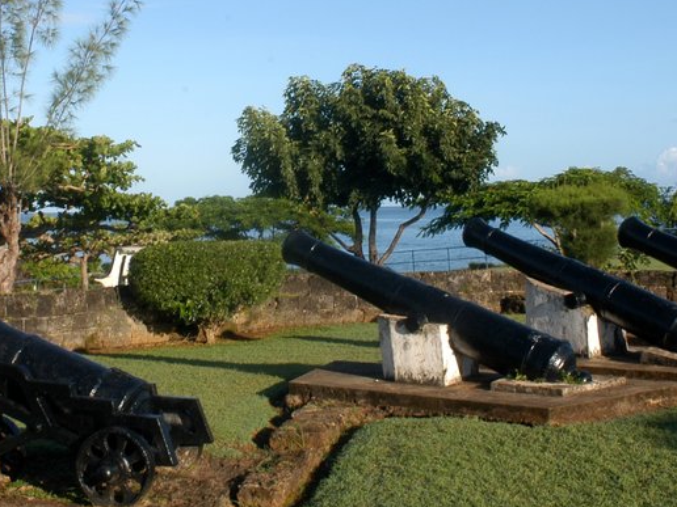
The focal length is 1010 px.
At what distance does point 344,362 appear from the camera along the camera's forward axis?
387 inches

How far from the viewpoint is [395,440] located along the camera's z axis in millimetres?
6835

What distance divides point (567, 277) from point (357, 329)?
5.03 metres

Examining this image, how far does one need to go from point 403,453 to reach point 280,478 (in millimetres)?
954

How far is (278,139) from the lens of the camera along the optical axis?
1046 inches

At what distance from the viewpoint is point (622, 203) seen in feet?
79.9

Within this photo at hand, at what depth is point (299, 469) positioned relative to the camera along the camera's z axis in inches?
245

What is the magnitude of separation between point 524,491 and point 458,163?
850 inches

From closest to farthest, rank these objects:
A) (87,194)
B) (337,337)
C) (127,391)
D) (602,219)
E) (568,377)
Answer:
(127,391)
(568,377)
(337,337)
(87,194)
(602,219)

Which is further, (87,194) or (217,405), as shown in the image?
(87,194)

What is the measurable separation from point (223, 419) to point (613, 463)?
3164mm

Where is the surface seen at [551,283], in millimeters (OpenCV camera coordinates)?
(2113, 296, 10179)

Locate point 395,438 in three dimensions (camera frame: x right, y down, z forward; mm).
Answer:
(382, 1251, 6905)

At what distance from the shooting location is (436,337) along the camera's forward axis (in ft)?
27.2

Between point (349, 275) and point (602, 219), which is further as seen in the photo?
point (602, 219)

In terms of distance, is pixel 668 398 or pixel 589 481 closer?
pixel 589 481

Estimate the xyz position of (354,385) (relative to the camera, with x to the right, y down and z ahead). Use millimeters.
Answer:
(131, 1092, 8380)

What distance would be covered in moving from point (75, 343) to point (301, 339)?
2.97 meters

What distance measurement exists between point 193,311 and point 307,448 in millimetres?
6612

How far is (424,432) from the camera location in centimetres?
704

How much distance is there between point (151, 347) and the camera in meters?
13.3

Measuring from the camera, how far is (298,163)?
2673 centimetres

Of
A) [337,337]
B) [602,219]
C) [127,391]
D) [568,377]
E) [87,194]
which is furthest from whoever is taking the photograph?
[602,219]
